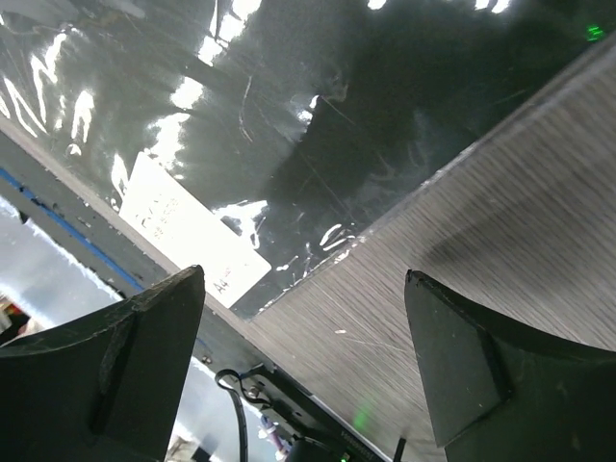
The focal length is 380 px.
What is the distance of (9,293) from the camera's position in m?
0.612

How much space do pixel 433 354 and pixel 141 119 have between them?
0.161 m

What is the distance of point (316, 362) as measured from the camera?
10.10 inches

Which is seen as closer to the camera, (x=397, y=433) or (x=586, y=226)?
(x=586, y=226)

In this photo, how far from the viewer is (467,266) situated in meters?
0.144

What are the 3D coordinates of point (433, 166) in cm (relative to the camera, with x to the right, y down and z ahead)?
(4.0, -2.1, 12.2)

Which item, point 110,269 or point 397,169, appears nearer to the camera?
point 397,169

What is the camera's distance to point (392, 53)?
0.106 meters

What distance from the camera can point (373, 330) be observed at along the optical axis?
0.657ft

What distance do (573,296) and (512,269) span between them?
2.1cm

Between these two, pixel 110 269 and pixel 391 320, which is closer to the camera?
pixel 391 320

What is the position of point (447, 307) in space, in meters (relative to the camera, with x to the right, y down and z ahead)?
(0.037, 0.021, 0.102)

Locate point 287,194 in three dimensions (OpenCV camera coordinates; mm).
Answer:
(-9, -15, 160)

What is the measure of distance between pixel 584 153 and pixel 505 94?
2.7 cm

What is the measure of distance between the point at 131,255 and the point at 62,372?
0.248 m

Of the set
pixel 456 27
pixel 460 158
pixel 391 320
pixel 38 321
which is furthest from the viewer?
pixel 38 321

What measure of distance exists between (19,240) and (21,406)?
1.452 ft

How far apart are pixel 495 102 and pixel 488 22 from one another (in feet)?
0.066

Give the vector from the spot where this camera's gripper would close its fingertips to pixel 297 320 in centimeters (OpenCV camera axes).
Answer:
(-0.4, 3.8, 8.3)

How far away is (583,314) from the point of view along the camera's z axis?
0.433 feet

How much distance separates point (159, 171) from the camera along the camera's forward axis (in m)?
0.191

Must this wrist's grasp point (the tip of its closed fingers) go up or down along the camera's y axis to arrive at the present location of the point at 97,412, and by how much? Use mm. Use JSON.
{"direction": "down", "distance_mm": 19}

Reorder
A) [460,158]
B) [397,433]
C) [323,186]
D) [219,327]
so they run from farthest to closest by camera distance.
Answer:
1. [219,327]
2. [397,433]
3. [323,186]
4. [460,158]

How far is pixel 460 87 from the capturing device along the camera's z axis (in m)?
0.103

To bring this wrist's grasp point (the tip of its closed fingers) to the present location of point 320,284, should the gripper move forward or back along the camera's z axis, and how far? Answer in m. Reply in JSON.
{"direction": "forward", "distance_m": 0.049}

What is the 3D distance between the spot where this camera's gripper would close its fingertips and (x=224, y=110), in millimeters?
73

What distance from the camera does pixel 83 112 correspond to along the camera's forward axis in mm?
199
